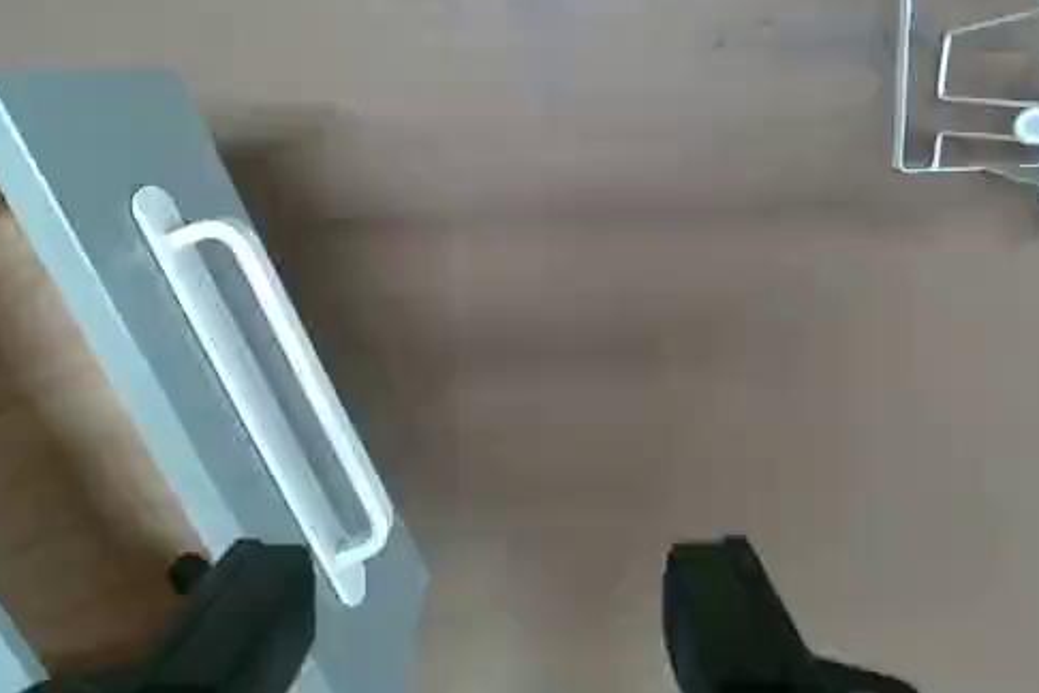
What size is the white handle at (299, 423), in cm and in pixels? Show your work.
True size ≈ 16.4 cm
Opposite edges: (194, 223), (369, 556)
Size in pixels = sqrt((369 - 194)^2 + (556 - 223)^2) = 376 px
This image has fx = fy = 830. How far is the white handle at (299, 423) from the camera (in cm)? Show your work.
Depth = focal length * true size / size in pixels = 830 * 16.4 / 376 = 36.2 cm
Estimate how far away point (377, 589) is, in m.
0.415
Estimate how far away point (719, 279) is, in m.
0.608
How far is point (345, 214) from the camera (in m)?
0.600
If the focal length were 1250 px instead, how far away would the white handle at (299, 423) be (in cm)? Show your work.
Depth = focal length * true size / size in pixels = 1250 * 16.4 / 376 = 54.5 cm
